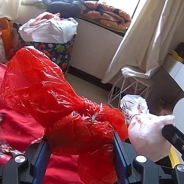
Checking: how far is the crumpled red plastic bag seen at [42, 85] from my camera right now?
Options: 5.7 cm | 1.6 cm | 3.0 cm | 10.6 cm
10.6 cm
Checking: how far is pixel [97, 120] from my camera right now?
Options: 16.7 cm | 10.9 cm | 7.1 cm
10.9 cm
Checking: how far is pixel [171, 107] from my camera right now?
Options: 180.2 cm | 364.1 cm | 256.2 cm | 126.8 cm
126.8 cm
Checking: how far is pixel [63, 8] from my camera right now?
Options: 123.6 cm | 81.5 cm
123.6 cm
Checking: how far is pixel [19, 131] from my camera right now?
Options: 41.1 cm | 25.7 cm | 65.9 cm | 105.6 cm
25.7 cm
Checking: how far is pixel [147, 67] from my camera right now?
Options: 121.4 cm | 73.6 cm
121.4 cm
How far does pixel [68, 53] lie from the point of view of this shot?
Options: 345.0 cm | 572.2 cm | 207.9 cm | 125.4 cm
125.4 cm
